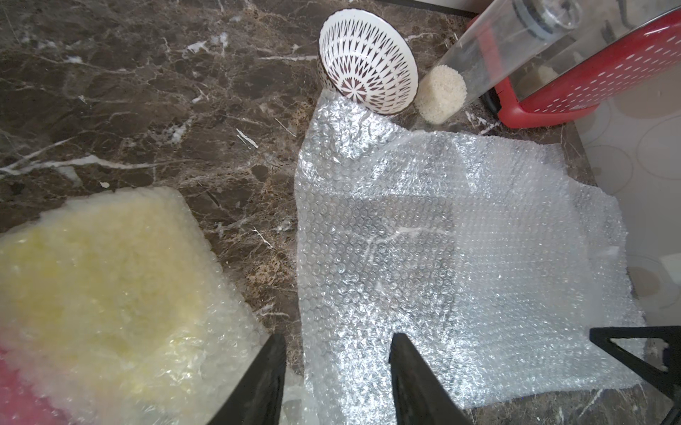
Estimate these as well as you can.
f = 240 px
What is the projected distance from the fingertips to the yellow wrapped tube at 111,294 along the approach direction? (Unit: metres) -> 0.023 metres
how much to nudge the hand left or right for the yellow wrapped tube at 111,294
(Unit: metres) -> left by 0.109 metres
